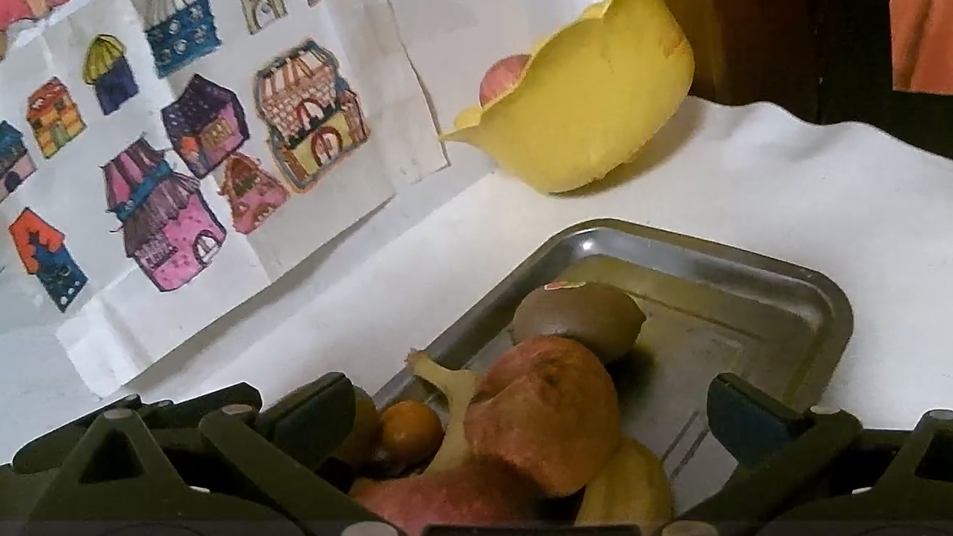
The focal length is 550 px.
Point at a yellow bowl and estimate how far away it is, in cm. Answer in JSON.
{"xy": [598, 109], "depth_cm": 33.6}
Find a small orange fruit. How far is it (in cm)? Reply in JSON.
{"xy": [412, 431], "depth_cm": 25.3}
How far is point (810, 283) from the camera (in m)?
0.255
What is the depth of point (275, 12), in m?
0.349
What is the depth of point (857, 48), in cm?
56.0
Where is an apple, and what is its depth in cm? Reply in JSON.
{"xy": [547, 416], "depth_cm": 18.6}
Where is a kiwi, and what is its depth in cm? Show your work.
Position in the image: (576, 321)
Edge pixels: (518, 307), (640, 332)
Size in the image = √((640 − 518)² + (332 − 307)²) = 125 px
Real size ≈ 6.1 cm
Distance = focal length × real size / size in the image = 550 × 6.1 / 125 = 26.8 cm
